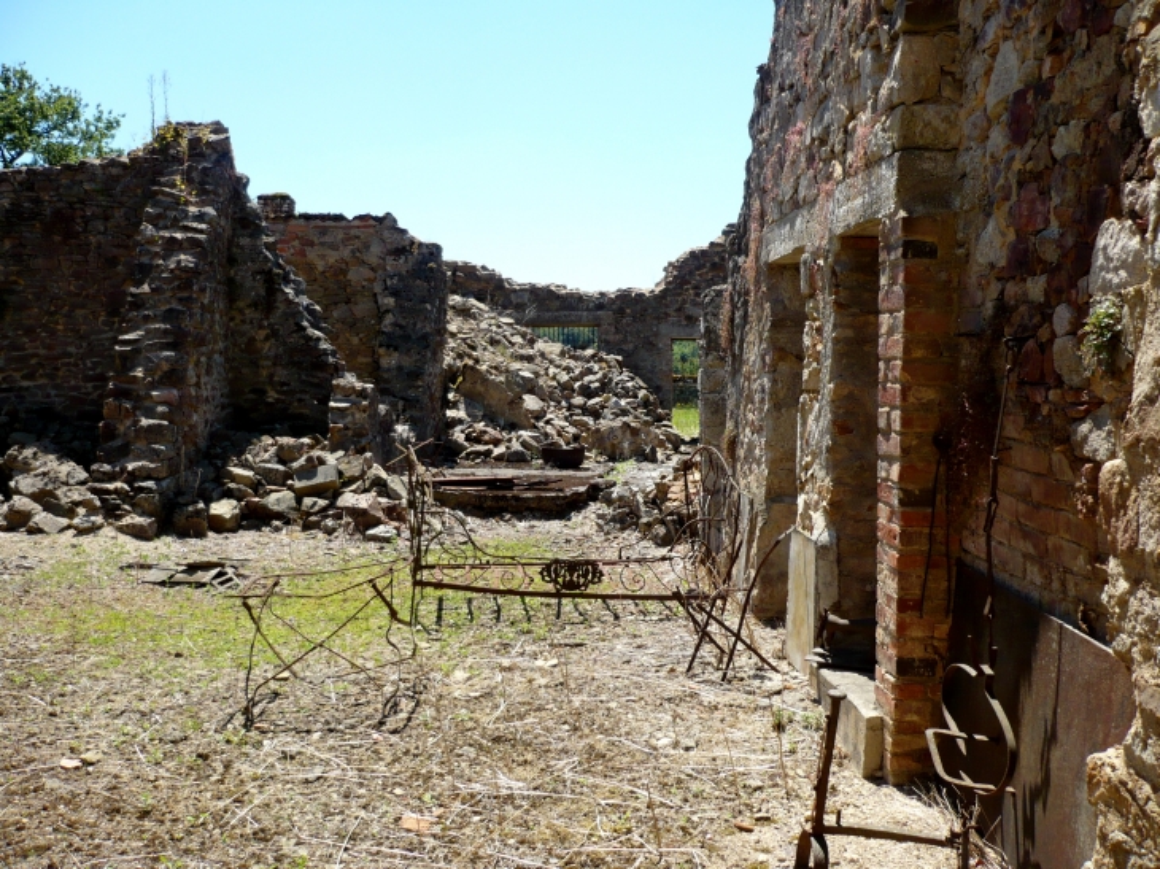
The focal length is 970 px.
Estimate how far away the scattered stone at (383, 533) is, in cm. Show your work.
Edges: (363, 534), (399, 534)
Physical size ≈ 35.3 cm
Size in pixels = 399 - 363 = 36 px
Distance = focal length × physical size / size in pixels = 970 × 35.3 / 36 = 951.1 cm
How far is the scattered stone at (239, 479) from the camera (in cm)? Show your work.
Edges: (222, 470), (258, 481)
Physical size ≈ 40.2 cm
Size in pixels = √((258 - 222)² + (481 - 470)²) = 38 px
Distance = focal length × physical size / size in pixels = 970 × 40.2 / 38 = 1026.2 cm
